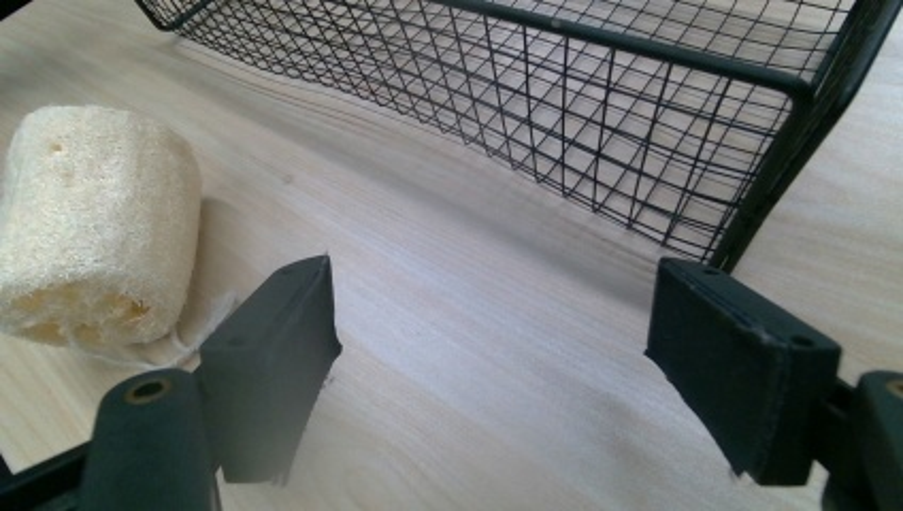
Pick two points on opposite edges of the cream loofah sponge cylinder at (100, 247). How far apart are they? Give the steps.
Real size ~ 9.0 cm
Edges: (100, 107), (100, 345)
Apparent size = 345 - 107 = 238 px
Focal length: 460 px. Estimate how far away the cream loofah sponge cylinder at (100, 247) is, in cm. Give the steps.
Depth = focal length * real size / apparent size = 460 * 9.0 / 238 = 17.4 cm
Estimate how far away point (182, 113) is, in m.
0.27
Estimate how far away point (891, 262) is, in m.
0.14
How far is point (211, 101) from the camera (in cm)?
26.8
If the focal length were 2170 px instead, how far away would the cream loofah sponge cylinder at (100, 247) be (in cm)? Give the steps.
Depth = focal length * real size / apparent size = 2170 * 9.0 / 238 = 82.1 cm
